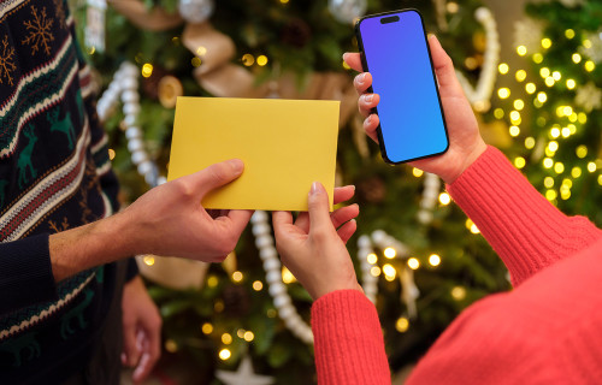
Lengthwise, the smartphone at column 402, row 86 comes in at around 6.0 inches.
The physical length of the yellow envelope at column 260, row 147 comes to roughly 6.0 inches.
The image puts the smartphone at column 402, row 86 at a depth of 28.4 inches.
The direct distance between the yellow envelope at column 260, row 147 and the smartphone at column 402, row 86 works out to 6.6 inches.
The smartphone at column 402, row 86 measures 2.6 inches across.
